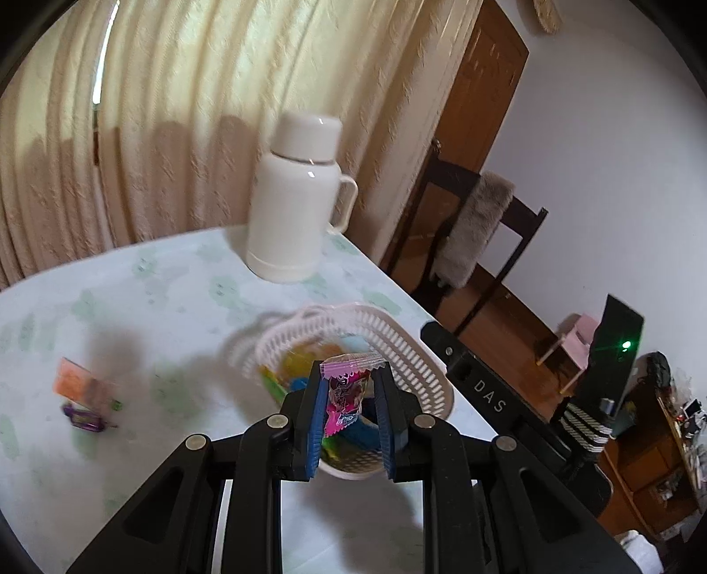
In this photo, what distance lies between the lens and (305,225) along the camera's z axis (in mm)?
361

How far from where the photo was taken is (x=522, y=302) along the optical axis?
1957 mm

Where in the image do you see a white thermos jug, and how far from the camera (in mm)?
(296, 203), 331 mm

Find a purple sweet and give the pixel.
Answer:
(84, 417)

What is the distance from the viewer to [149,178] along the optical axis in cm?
55.9

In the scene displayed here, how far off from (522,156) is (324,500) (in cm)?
232.6

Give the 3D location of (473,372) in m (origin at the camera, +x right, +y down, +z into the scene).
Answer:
(0.061, 0.036, 0.124)

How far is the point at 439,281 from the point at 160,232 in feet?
3.144

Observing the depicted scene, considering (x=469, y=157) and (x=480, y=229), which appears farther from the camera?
(x=469, y=157)

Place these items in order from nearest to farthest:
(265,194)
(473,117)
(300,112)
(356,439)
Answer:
(356,439), (300,112), (265,194), (473,117)

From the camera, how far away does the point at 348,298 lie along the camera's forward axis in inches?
16.65

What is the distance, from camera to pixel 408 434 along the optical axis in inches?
2.88

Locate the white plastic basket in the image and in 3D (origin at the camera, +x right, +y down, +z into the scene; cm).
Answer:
(415, 353), at (6.9, 5.8, 28.8)

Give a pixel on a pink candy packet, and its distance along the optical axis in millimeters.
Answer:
(344, 393), 114 millimeters

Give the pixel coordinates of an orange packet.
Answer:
[73,382]

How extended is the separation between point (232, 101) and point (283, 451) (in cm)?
92.9

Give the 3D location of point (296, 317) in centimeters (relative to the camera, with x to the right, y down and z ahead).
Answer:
(-5.5, 1.7, 26.8)

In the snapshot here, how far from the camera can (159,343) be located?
0.863 ft

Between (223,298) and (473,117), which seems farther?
(473,117)

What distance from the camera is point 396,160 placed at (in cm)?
106.8

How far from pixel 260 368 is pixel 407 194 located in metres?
1.246

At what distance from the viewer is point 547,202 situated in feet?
5.169
